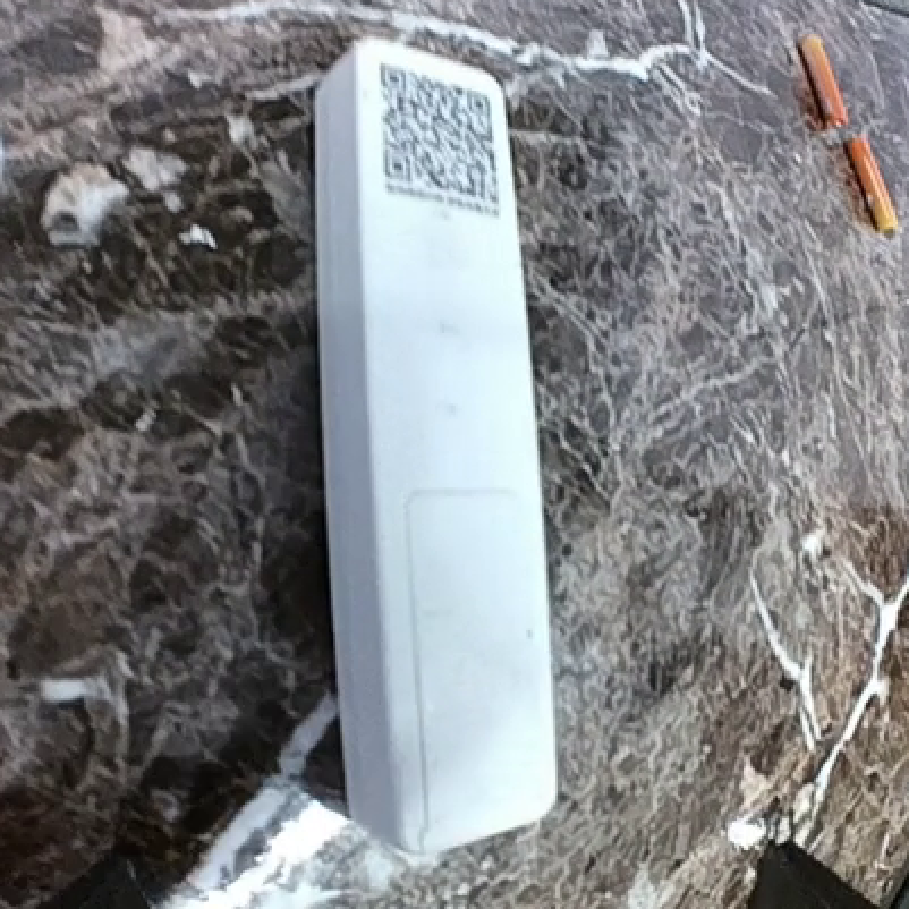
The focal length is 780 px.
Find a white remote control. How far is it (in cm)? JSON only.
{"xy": [431, 436], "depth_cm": 12.9}
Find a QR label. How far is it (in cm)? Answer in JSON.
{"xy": [440, 157], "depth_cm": 13.6}
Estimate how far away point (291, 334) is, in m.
0.140
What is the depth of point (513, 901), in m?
0.156
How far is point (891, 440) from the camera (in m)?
0.275
